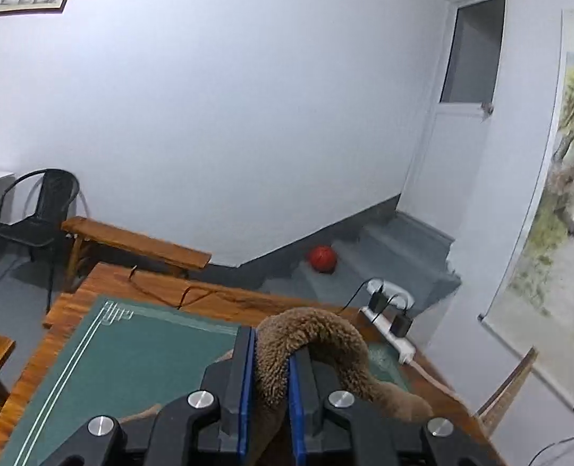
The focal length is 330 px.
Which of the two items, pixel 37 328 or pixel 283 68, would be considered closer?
pixel 37 328

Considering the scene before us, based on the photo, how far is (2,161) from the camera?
1.65 metres

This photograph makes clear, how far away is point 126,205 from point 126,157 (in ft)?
1.08

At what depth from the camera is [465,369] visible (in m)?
1.52

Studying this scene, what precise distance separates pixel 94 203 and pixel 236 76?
4.210ft

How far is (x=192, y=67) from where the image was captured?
188.1 cm

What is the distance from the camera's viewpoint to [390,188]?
2524mm

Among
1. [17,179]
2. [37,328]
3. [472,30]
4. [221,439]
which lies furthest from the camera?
[472,30]

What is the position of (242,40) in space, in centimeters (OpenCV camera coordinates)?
(-28.1, -129.4, 190.7)

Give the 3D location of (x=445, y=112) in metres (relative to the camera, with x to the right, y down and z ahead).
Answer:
(1.257, -0.961, 2.256)

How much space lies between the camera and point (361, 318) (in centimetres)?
100.4

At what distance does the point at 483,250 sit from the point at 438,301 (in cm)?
40.5

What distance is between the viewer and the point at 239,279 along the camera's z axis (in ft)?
7.88

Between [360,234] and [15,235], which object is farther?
[360,234]

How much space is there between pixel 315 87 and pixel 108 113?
1416 millimetres

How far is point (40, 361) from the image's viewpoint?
0.43 metres

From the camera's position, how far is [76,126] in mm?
1769
